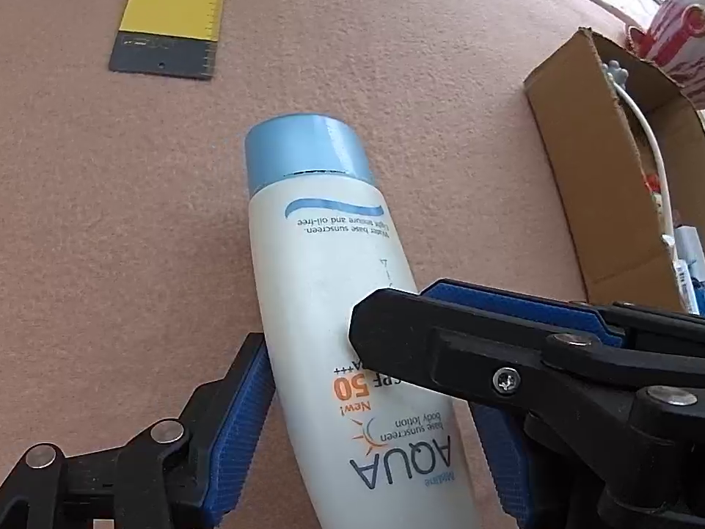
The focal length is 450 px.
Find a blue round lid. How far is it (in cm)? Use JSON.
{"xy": [285, 146], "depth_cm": 12.2}
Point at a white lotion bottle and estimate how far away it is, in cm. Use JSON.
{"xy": [378, 447], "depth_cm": 8.8}
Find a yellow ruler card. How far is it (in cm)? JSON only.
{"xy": [167, 34], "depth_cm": 18.0}
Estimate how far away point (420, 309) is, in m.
0.085
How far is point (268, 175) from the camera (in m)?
0.119
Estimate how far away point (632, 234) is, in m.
0.205
